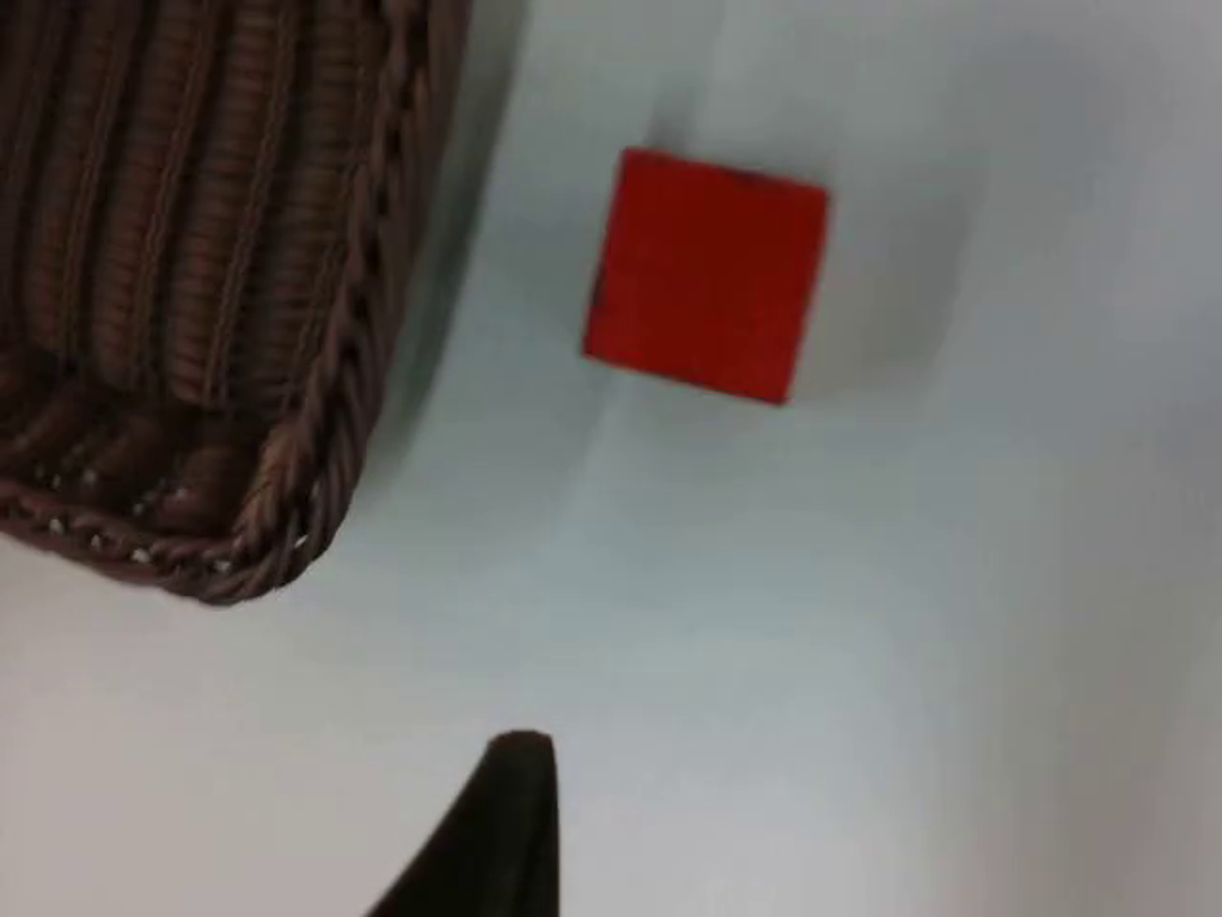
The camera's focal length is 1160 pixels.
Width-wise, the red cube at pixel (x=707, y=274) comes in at 1.9 inches.
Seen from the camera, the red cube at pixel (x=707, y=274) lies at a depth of 10.2 inches.
